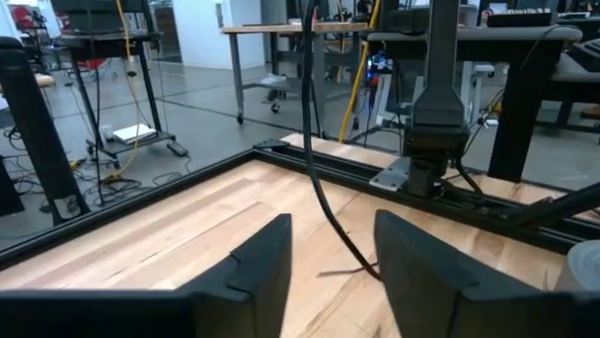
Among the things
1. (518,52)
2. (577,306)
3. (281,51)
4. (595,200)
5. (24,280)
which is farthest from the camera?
(281,51)

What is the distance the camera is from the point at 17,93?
4.684 feet

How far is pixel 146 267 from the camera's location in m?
0.407

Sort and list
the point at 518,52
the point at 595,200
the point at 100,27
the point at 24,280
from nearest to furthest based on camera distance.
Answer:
the point at 595,200 < the point at 24,280 < the point at 518,52 < the point at 100,27

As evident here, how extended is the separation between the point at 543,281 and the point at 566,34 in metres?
0.566

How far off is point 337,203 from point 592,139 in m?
3.315

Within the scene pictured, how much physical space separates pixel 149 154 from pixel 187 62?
3.530 metres

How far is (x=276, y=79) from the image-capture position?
362.5 centimetres

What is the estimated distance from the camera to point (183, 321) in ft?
0.115

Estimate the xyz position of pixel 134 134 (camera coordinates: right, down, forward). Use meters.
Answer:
(-1.396, -0.288, 2.728)

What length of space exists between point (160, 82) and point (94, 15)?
9.253ft

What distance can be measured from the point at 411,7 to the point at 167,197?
0.726m

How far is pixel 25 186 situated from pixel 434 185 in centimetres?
269.0

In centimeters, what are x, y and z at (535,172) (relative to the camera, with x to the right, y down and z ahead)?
(166.1, 2.4, 219.1)

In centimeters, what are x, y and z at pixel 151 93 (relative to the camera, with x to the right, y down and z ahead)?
(-134.8, -68.6, 293.1)

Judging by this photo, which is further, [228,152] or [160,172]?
[228,152]

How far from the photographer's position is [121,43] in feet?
7.981

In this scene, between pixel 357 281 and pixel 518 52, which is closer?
pixel 357 281

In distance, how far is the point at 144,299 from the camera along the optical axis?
3.4 cm

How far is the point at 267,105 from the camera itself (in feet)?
13.322

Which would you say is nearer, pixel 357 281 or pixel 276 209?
pixel 357 281

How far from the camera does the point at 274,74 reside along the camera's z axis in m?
3.779

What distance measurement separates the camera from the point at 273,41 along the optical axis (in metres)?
3.597
